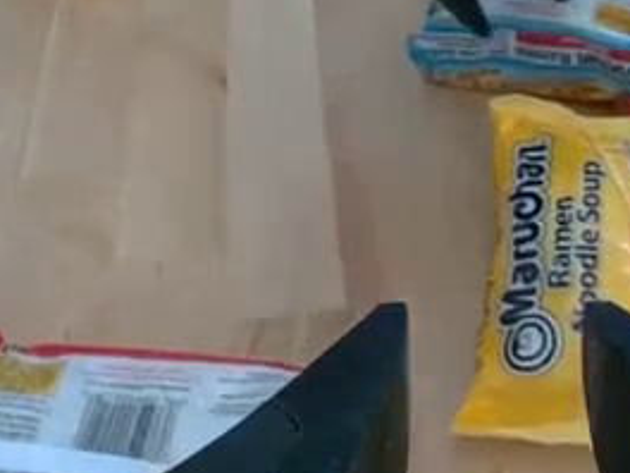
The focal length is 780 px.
The spot at (411, 197) from the spot at (320, 29), distance?
1: 67 mm
2: 121 mm
Answer: 2
From where this photo was taken, how far away is the spot at (452, 452)?
1: 143 mm
2: 266 mm
3: 77 mm
4: 494 mm
Answer: 2
Give me the depth of the spot at (177, 58).
1: 558 mm
2: 783 mm
3: 397 mm
4: 1099 mm
Answer: 3
